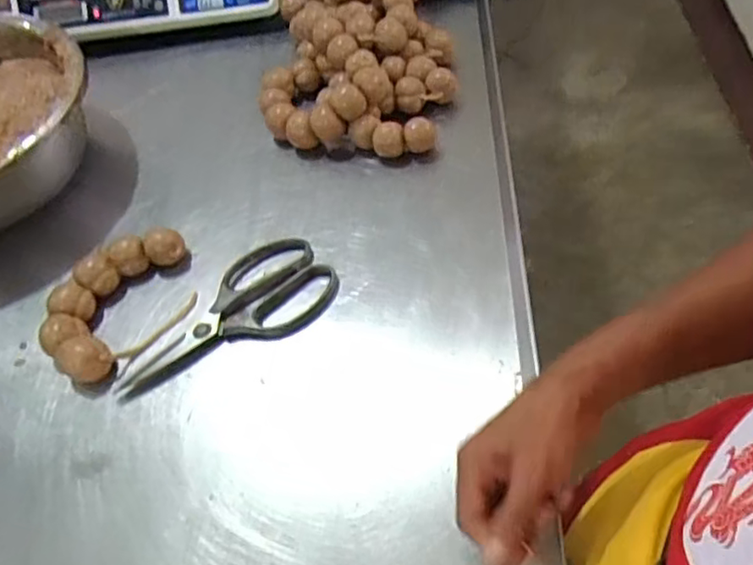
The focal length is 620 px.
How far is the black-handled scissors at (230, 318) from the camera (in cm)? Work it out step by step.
Edge pixels: (123, 378), (338, 294)
True size parallel to the image plane: about 20.8 cm
Apparent size = sqrt((338 - 123)^2 + (378 - 294)^2) = 231 px
Depth = focal length * true size / apparent size = 620 * 20.8 / 231 = 55.8 cm
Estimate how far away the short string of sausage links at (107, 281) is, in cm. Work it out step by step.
Edge pixels: (47, 356), (183, 237)
True size parallel to the image plane: about 16.5 cm
Apparent size = sqrt((183 - 47)^2 + (356 - 237)^2) = 181 px
Depth = focal length * true size / apparent size = 620 * 16.5 / 181 = 56.5 cm
